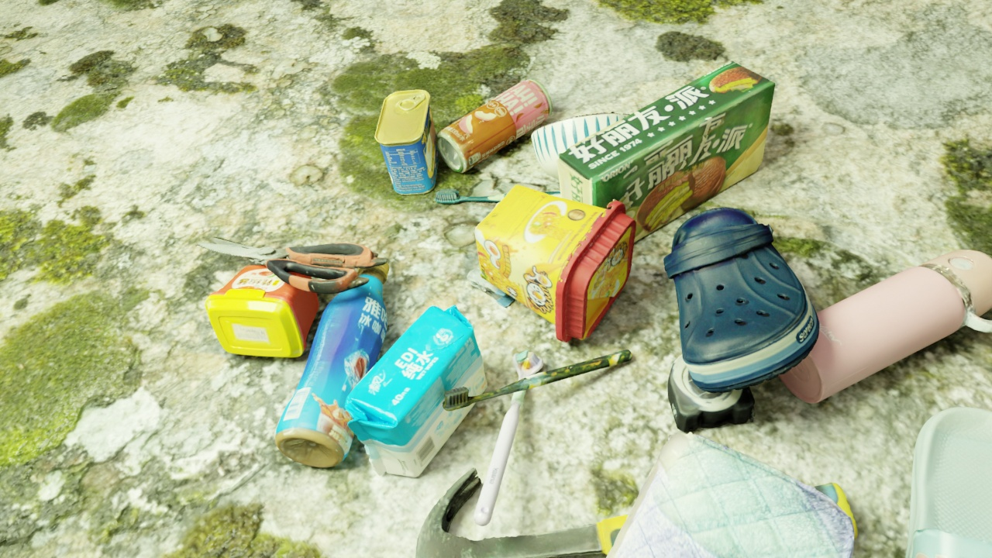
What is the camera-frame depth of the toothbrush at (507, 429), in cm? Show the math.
Edge pixels: (532, 351), (486, 525)
Actual size across the view: about 14.8 cm
Size in the image = sqrt((532 - 486)^2 + (525 - 351)^2) = 180 px
Focal length: about 710 px
Distance from the camera = focal length * actual size / size in the image = 710 * 14.8 / 180 = 58.4 cm
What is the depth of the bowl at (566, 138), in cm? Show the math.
Edge pixels: (547, 173), (616, 113)
Actual size across the view: about 10.2 cm
Size in the image = sqrt((616 - 547)^2 + (173 - 113)^2) = 91 px
Distance from the camera = focal length * actual size / size in the image = 710 * 10.2 / 91 = 79.6 cm
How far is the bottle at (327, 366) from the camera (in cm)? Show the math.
Edge pixels: (373, 266), (307, 465)
Actual size across the view: about 19.8 cm
Size in the image = sqrt((373 - 307)^2 + (465 - 266)^2) = 210 px
Distance from the camera = focal length * actual size / size in the image = 710 * 19.8 / 210 = 66.9 cm
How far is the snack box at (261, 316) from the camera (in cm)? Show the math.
Edge pixels: (205, 306), (319, 306)
Actual size across the view: about 11.4 cm
Size in the image = 319 - 205 = 114 px
Distance from the camera = focal length * actual size / size in the image = 710 * 11.4 / 114 = 71.0 cm
